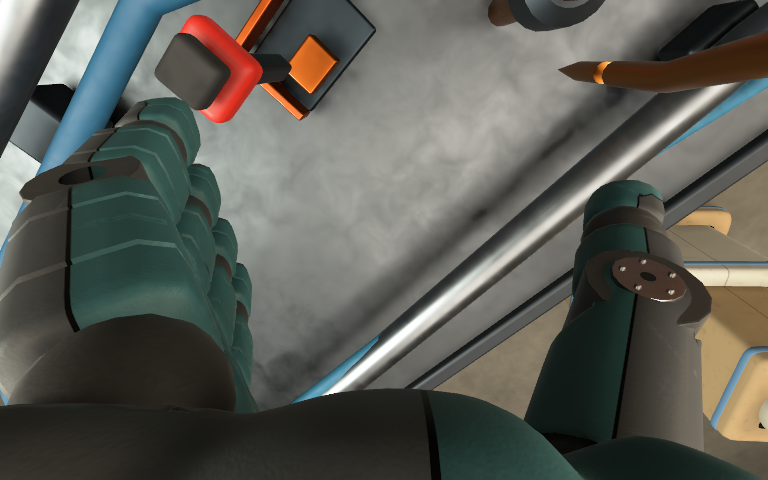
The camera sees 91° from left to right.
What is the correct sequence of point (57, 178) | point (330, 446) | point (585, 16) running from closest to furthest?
point (330, 446), point (57, 178), point (585, 16)

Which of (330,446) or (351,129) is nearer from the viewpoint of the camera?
(330,446)

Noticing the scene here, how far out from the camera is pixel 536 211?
1.638 feet

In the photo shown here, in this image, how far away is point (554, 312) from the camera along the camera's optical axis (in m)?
1.63

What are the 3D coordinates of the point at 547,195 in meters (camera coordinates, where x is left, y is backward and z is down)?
(-0.217, -0.498, -0.059)

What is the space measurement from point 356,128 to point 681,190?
51.9 cm

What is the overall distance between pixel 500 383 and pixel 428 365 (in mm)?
1229

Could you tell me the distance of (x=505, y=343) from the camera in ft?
5.63

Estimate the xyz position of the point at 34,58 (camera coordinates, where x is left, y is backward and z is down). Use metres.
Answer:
(0.378, -0.405, -0.196)

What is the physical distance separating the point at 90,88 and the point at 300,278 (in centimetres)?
42.8

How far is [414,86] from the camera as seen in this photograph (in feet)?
1.80

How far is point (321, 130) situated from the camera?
1.917 feet

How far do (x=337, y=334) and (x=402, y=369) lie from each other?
0.521 feet

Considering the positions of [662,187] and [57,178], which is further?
[662,187]

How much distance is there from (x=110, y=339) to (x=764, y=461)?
2.98m

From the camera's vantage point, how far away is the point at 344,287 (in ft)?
2.33

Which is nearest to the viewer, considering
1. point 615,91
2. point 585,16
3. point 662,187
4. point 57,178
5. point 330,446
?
point 330,446

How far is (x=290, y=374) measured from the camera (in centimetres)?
81.6

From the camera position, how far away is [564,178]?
0.49 m

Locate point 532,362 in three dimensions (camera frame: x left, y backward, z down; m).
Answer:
(-0.696, -1.755, 0.574)

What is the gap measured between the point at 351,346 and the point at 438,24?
1.942ft

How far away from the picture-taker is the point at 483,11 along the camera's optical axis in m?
0.50
